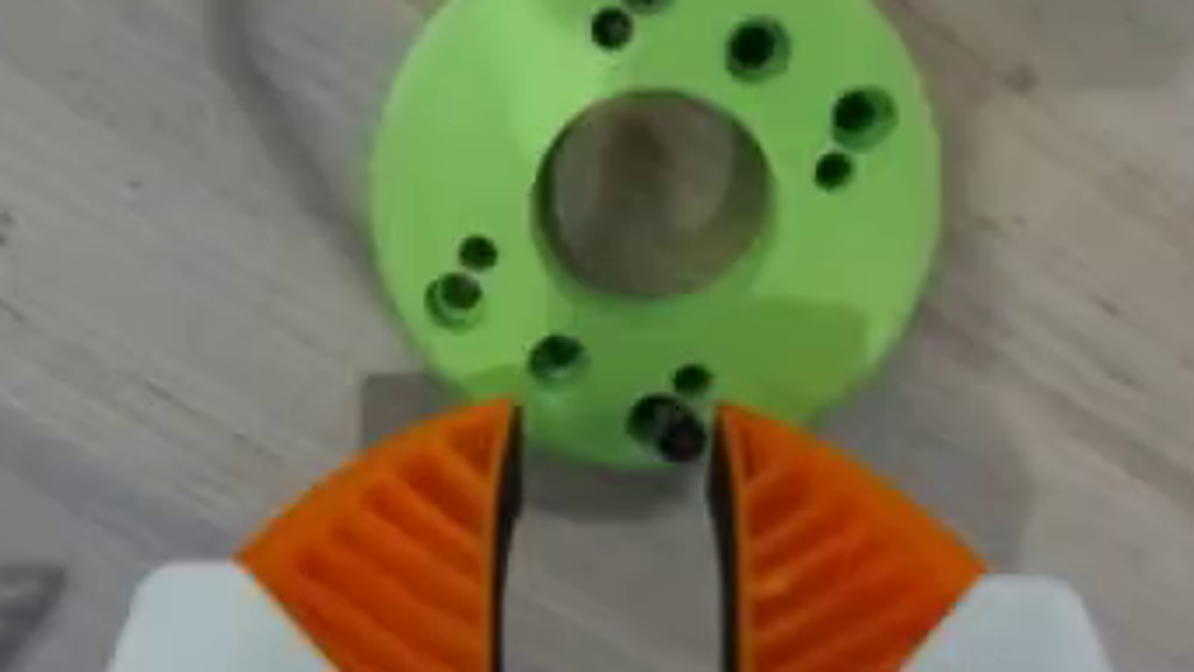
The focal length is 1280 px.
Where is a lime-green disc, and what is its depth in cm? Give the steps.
Position in the image: (684, 1)
Endpoints: (380, 258), (925, 102)
Apparent size = sqrt((925 - 380)^2 + (258 - 102)^2) = 567 px
Actual size ≈ 8.8 cm
Distance = focal length * actual size / apparent size = 1280 * 8.8 / 567 = 19.9 cm
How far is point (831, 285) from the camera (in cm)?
20.4
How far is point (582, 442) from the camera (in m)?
0.213
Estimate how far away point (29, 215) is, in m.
0.224
